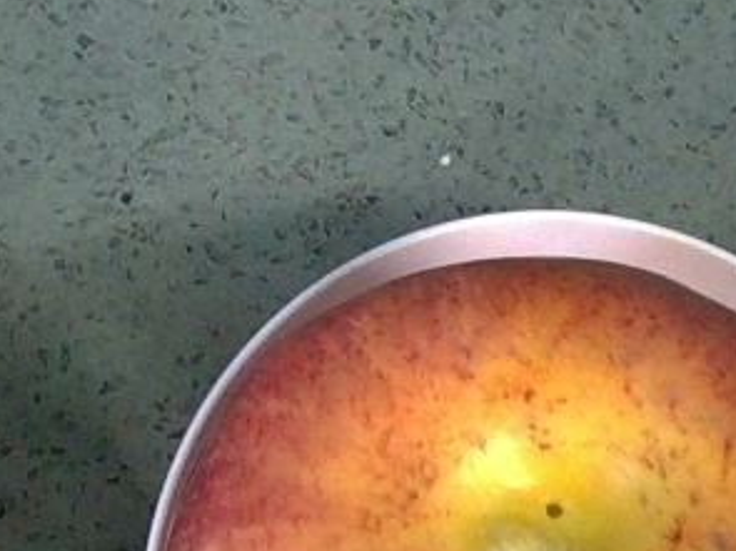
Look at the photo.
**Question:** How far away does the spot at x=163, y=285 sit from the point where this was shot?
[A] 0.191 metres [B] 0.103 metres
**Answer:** A

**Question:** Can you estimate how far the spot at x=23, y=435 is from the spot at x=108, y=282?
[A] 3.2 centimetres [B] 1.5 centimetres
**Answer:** A

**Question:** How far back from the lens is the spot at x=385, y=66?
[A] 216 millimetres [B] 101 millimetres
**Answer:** A

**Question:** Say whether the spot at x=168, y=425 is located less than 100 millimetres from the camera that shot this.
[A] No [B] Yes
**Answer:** A

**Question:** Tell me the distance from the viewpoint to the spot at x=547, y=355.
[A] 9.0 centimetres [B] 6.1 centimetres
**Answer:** A

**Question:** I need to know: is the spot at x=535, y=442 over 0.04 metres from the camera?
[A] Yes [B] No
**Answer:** A

